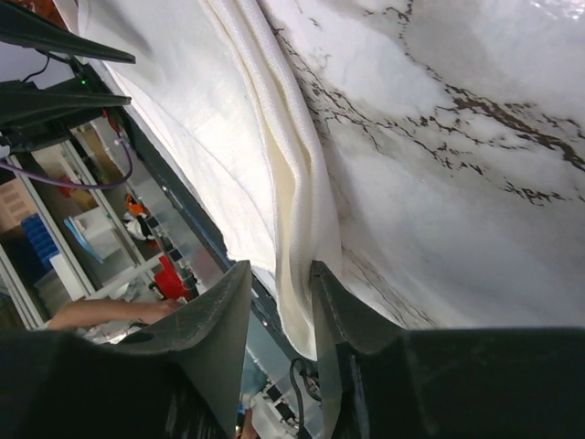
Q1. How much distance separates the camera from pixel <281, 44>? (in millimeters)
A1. 129 millimeters

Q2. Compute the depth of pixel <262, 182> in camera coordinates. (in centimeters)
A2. 21.3 centimeters

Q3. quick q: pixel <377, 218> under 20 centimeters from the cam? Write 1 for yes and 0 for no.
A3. 1

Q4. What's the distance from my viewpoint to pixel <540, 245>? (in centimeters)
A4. 8.9 centimeters

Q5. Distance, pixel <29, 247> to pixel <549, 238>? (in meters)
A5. 2.765 meters

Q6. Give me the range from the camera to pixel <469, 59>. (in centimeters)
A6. 7.8 centimeters

